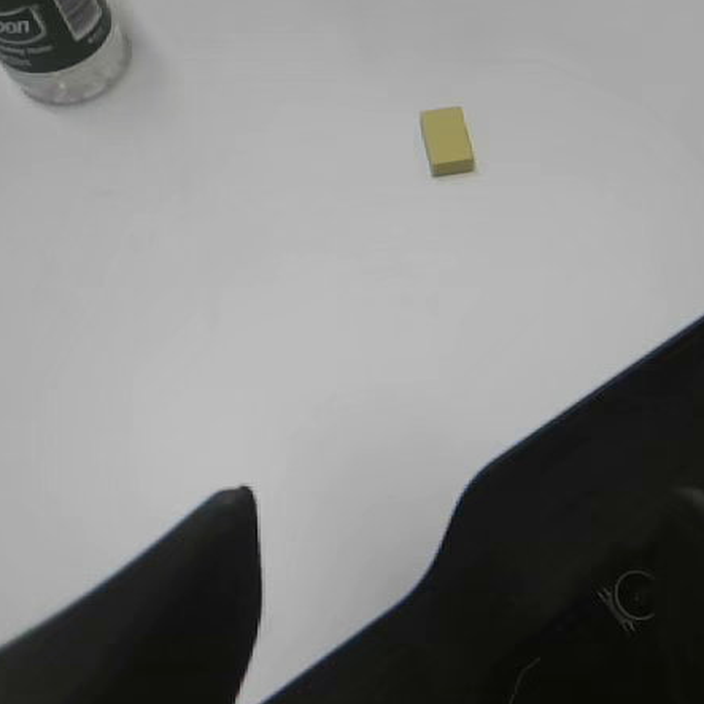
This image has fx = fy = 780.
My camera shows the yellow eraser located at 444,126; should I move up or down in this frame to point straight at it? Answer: up
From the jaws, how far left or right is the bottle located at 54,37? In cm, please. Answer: left: 17.8 centimeters
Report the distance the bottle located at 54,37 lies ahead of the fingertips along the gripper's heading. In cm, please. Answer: 28.1 centimeters
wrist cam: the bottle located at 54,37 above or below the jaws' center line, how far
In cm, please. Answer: up: 7.4 centimeters
